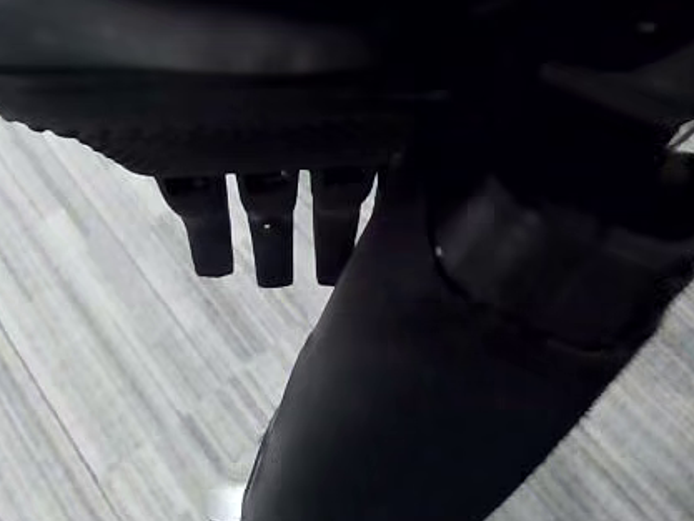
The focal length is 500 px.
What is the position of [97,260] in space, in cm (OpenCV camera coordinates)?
(-33.1, -0.1, 64.5)

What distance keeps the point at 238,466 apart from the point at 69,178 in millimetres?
459

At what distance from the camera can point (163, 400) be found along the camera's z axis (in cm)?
58.4

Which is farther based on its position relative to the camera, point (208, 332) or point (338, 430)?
point (208, 332)

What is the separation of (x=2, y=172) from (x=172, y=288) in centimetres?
31.9

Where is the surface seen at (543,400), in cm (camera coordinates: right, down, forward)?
(2.5, 1.8, 6.6)

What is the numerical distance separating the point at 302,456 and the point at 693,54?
0.082 metres

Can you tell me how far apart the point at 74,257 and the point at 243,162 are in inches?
26.66

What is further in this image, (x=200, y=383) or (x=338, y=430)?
(x=200, y=383)

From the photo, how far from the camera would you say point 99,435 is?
0.572 meters

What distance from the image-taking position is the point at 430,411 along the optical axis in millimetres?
71

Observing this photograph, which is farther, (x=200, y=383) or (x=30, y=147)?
(x=30, y=147)

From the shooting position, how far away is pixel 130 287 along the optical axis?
2.073 ft

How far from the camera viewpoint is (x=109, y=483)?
555mm

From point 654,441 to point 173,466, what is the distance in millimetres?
515

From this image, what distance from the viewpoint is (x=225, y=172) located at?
73mm

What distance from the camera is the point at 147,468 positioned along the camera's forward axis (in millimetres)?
559

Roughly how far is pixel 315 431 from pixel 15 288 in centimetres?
69.9

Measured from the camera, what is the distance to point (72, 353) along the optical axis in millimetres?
605

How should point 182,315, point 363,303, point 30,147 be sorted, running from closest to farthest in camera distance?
point 363,303
point 182,315
point 30,147

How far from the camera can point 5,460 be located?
1.854 feet

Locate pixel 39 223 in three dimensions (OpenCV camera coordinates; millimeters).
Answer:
(-423, -51, 665)

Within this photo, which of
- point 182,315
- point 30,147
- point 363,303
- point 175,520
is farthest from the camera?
point 30,147
